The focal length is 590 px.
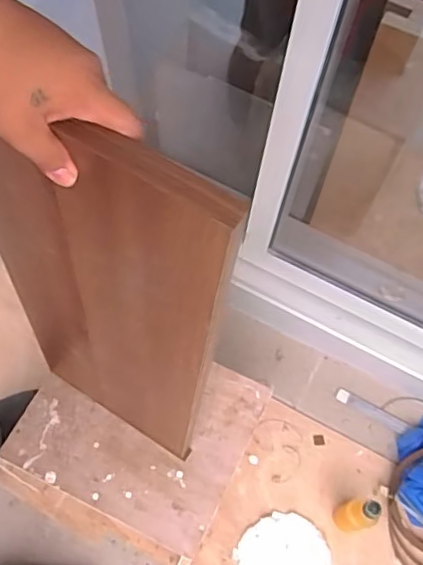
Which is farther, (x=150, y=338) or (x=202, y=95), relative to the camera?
(x=202, y=95)

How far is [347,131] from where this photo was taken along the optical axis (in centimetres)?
124.6

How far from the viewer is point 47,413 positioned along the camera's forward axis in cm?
92.2

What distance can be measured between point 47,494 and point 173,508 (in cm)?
38.9

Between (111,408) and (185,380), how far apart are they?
13.48 inches

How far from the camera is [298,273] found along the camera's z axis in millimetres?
1209

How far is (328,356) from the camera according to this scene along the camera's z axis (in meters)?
1.311

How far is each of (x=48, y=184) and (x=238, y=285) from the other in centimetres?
83.6

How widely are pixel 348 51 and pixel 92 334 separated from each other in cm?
90.6

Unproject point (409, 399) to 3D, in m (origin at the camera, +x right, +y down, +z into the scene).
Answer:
(0.426, 0.256, 1.279)

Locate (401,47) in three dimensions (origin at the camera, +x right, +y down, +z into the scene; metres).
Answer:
(0.232, -0.287, 0.759)

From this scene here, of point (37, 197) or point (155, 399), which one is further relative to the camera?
point (155, 399)

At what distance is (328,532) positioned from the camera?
1.141m

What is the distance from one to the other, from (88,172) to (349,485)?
998 millimetres

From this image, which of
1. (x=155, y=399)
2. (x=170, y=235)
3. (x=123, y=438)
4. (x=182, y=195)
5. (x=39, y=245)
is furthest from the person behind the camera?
(x=123, y=438)

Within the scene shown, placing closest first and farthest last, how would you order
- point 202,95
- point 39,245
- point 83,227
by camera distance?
point 83,227
point 39,245
point 202,95

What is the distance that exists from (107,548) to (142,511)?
315mm

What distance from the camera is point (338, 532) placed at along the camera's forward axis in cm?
114.3

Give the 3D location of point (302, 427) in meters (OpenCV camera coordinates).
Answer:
(0.191, 0.311, 1.241)

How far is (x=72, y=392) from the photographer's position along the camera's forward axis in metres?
0.941

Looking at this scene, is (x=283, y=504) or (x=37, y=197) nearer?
(x=37, y=197)

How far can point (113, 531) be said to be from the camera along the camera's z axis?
1120 mm

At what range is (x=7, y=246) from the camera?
60.3cm
